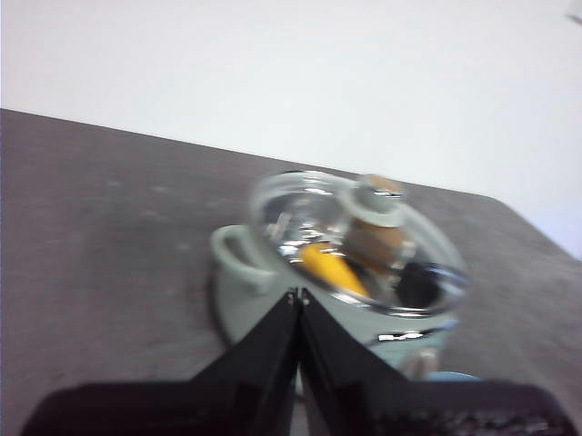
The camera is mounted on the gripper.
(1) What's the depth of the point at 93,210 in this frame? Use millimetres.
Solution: about 540 millimetres
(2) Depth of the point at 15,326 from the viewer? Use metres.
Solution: about 0.362 metres
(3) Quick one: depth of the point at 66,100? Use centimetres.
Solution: about 72.4 centimetres
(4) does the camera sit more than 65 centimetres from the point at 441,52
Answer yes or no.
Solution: yes
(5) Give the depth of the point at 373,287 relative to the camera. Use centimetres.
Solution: about 50.4 centimetres
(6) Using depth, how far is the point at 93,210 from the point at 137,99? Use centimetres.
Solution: about 30.3 centimetres
